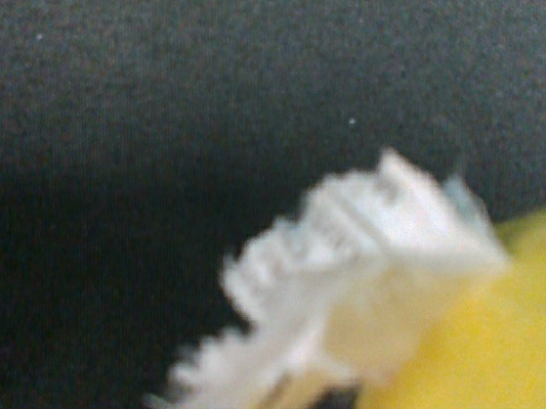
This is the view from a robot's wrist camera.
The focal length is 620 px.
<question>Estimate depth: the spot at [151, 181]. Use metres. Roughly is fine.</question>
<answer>0.10 m.</answer>
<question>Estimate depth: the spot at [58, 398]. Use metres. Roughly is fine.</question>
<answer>0.10 m.</answer>
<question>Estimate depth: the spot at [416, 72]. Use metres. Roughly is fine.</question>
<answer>0.10 m.</answer>
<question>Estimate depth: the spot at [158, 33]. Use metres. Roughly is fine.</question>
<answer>0.10 m.</answer>
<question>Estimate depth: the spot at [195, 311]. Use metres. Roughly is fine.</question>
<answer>0.10 m.</answer>
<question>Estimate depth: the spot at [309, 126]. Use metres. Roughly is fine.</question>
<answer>0.10 m.</answer>
